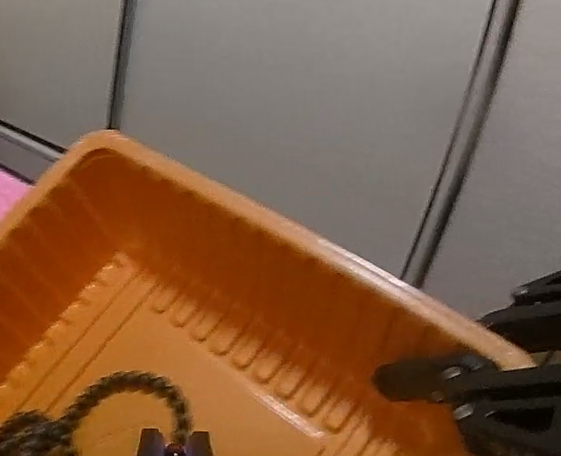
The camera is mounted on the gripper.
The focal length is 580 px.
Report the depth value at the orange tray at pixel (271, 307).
~29.2 cm
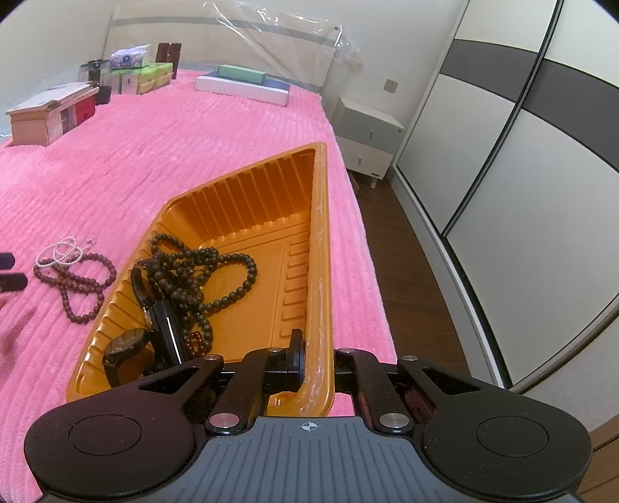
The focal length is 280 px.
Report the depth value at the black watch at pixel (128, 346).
~16.5 cm
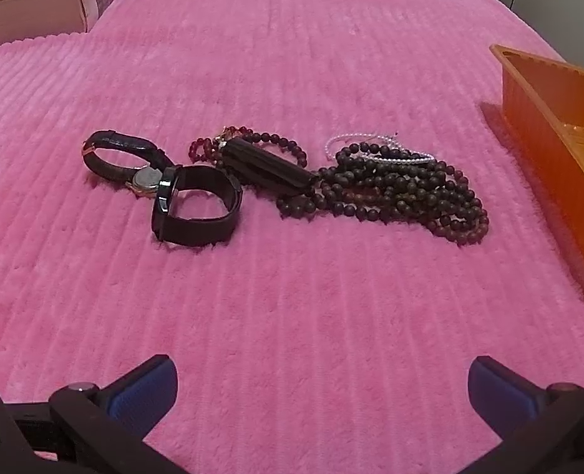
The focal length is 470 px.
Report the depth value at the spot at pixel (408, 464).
~19.0 cm
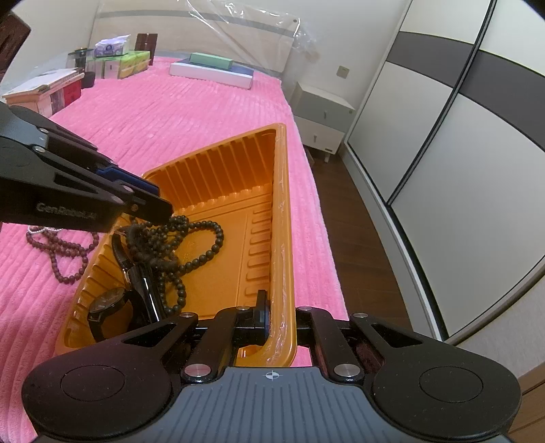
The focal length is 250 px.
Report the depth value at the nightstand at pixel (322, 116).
~160.4 cm
